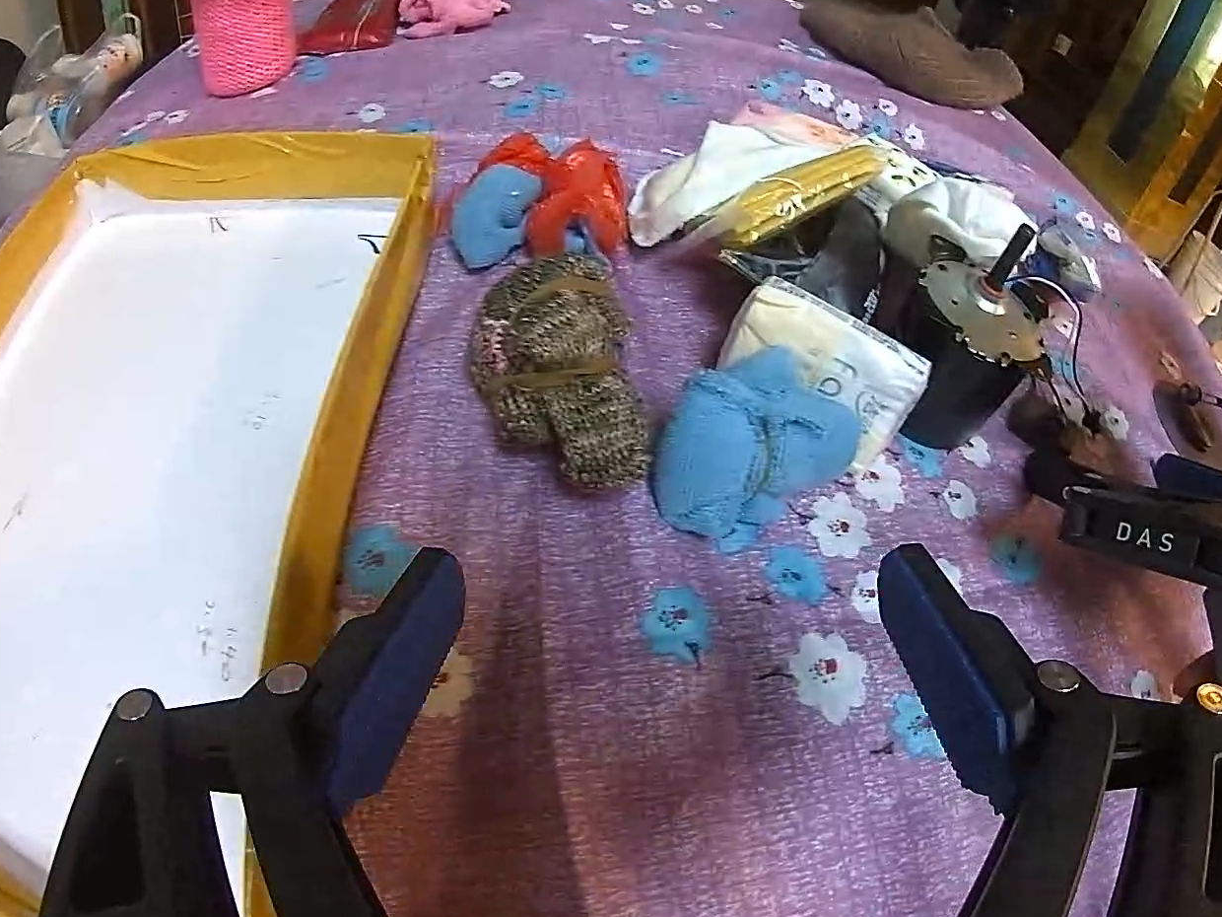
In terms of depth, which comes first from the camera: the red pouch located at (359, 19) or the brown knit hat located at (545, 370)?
The brown knit hat.

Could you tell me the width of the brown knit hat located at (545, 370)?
0.049 m.

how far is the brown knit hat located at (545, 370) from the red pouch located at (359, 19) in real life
0.438 m.

